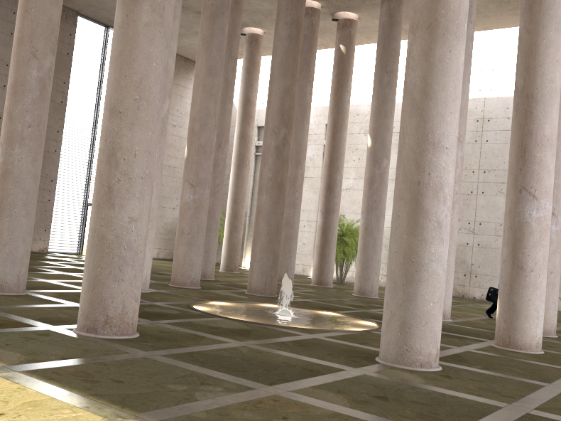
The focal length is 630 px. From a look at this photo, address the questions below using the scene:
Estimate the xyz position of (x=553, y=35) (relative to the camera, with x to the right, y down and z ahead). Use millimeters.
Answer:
(4979, -3183, 11605)

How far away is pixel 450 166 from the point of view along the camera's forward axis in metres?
8.61

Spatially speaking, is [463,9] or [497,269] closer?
[463,9]

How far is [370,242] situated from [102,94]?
48.4 feet

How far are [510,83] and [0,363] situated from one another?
23.7 m

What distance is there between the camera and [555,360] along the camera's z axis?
1075 centimetres

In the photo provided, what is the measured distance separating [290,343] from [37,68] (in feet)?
22.8

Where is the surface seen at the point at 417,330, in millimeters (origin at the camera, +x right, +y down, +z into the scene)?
(1799, 1576, 8400)

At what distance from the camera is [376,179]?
20.9m

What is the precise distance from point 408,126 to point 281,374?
3.82 m

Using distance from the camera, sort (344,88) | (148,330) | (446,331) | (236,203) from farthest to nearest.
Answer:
(236,203) → (344,88) → (446,331) → (148,330)

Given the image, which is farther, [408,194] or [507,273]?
[507,273]

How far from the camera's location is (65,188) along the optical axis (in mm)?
27281

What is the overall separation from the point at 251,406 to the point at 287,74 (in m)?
12.8

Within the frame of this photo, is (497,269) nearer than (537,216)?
No

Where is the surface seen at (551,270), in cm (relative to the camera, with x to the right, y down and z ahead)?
(612, 135, 1449)

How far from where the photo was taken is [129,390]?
5.70 meters

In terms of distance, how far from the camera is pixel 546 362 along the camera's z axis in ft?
34.1

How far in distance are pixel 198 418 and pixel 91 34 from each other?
26.0 meters

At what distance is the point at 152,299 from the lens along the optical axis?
13.3 m

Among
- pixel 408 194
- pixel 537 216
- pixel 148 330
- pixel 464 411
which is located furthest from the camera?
pixel 537 216

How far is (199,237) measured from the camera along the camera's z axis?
17076 mm

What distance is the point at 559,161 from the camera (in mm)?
14625
